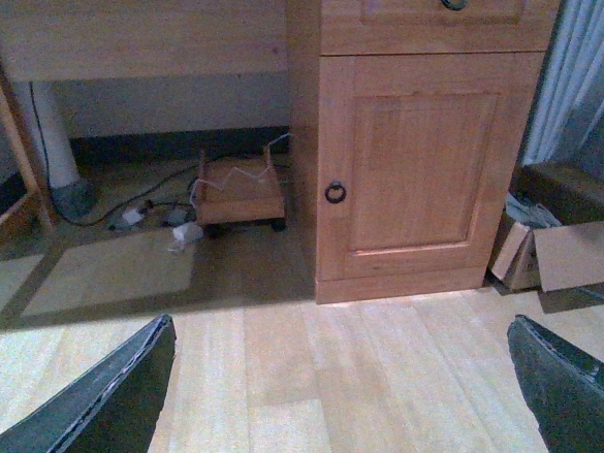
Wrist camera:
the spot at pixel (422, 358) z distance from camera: 80.6 centimetres
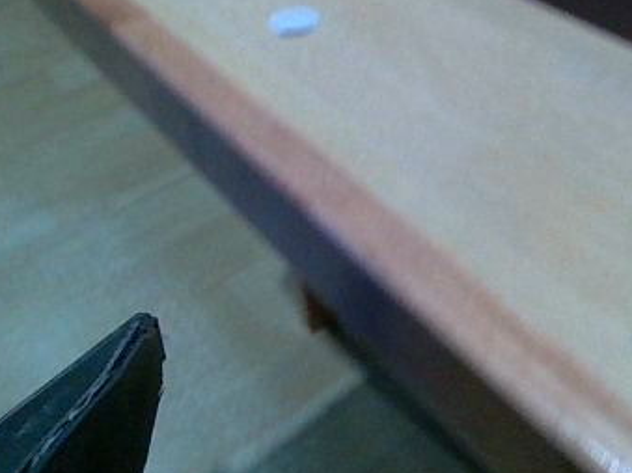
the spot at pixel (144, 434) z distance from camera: 10.1 centimetres
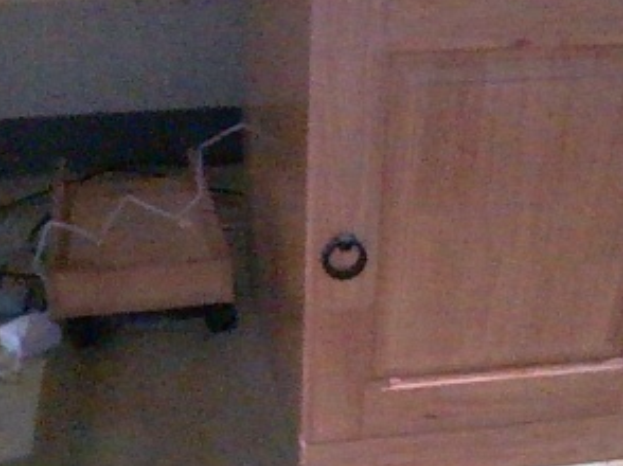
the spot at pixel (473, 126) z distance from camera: 76.5 centimetres
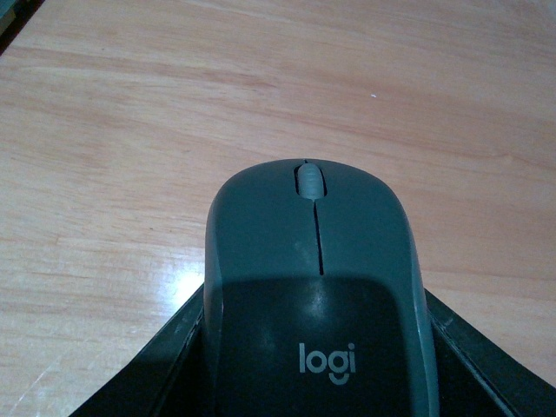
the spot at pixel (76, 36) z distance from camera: 16.6 centimetres
